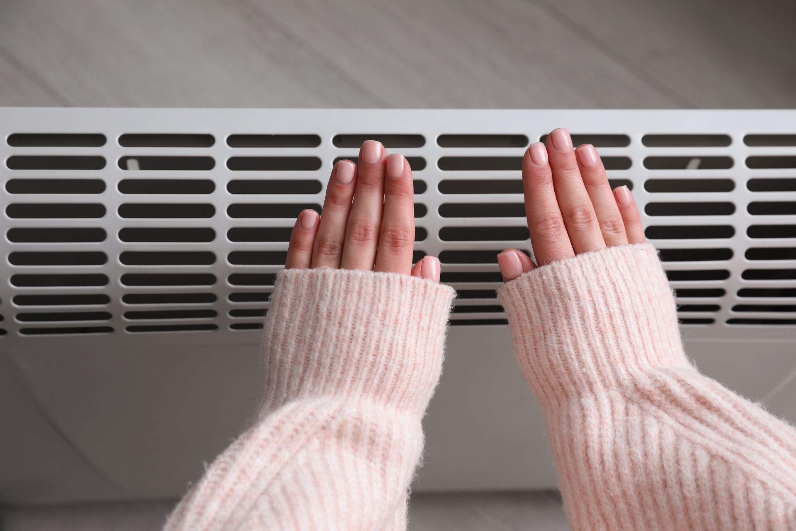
> For real, which is bigger: the dark slot opening at column 55, row 186 or the ribbed cuff at column 355, row 336?
ribbed cuff
> Please estimate how far the ribbed cuff at column 355, row 336 lies from the dark slot opening at column 55, row 186. In centimetres, please. Round it.
20
